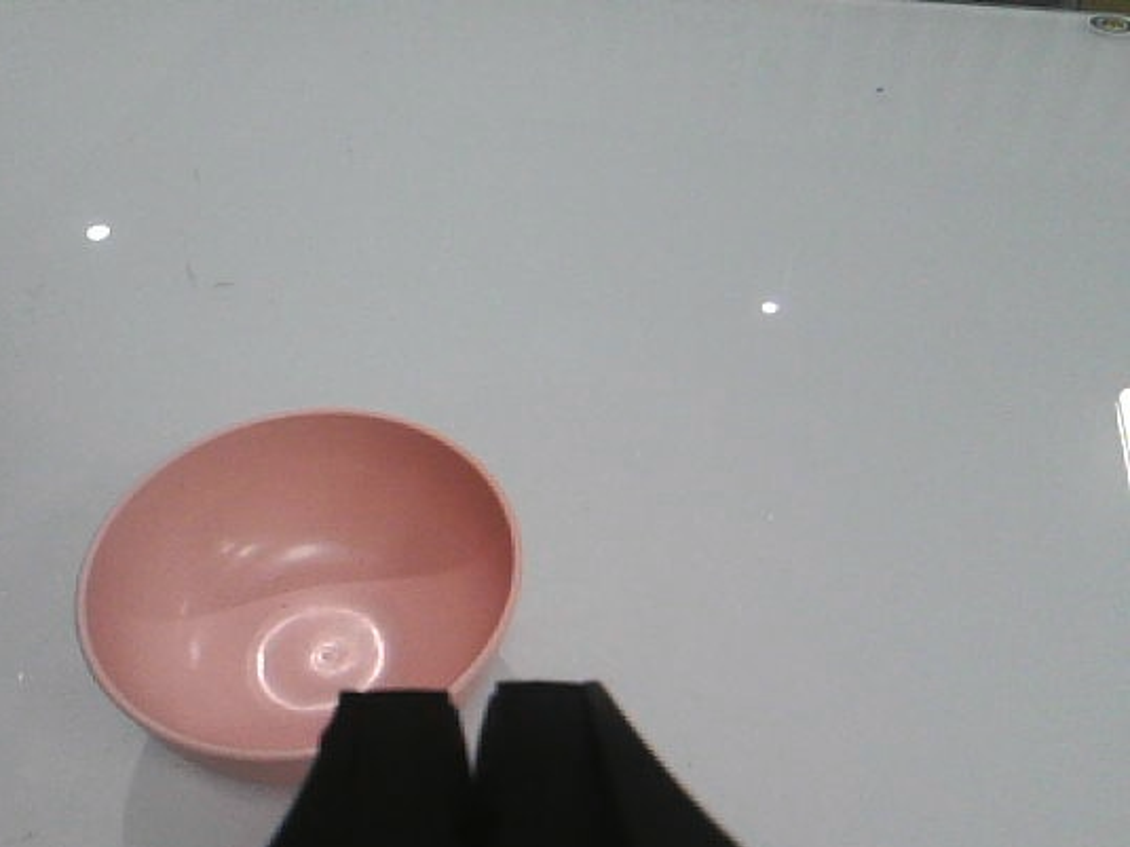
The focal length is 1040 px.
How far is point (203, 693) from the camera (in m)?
0.335
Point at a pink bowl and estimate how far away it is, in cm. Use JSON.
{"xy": [296, 579], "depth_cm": 36.8}
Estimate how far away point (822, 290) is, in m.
0.499
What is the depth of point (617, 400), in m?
0.451
